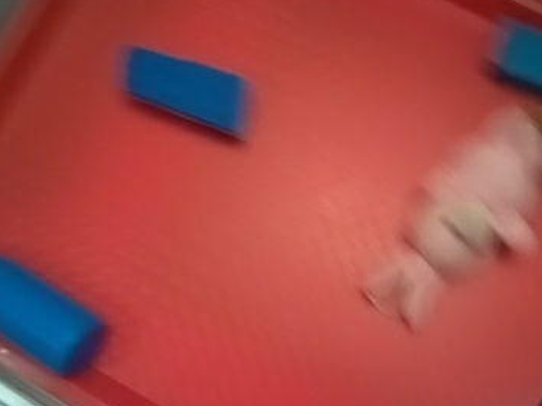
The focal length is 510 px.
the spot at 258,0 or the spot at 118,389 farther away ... The spot at 258,0
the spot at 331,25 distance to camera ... 29.2 centimeters
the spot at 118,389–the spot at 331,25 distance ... 22.7 centimeters
